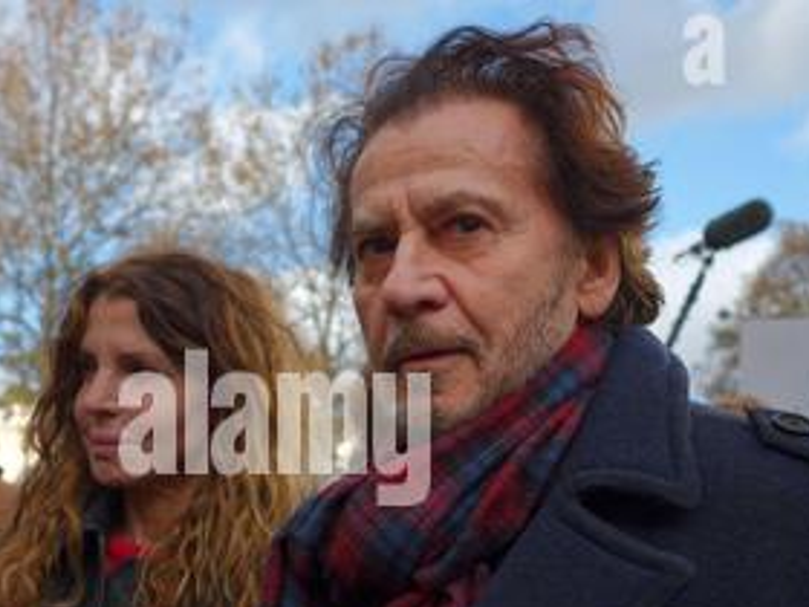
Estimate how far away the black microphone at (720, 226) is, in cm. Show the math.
Opposite edges: (678, 255), (772, 207)
Real size parallel to the image plane ≈ 35.0 cm
Size in the image = √((772 - 678)² + (255 - 207)²) = 106 px
Focal length ≈ 1220 px
Distance from the camera = focal length × real size / size in the image = 1220 × 35.0 / 106 = 402.8 cm
